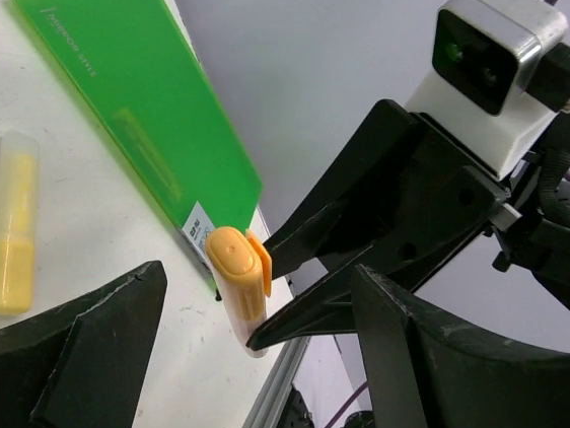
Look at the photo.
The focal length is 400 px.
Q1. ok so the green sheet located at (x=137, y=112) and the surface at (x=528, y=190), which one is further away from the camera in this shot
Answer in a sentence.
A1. The more distant is the green sheet located at (x=137, y=112).

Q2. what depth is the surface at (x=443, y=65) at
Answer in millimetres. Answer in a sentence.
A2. That's 181 millimeters.

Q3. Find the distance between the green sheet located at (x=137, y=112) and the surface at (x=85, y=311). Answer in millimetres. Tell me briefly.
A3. About 326 millimeters, straight-line.

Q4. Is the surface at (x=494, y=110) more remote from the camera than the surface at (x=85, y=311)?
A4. yes

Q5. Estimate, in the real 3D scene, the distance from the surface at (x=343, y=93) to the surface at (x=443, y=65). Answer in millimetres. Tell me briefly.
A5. Just about 404 millimeters.

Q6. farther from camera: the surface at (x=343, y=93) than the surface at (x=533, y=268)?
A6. yes

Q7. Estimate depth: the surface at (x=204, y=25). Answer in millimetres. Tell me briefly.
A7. Maybe 593 millimeters.

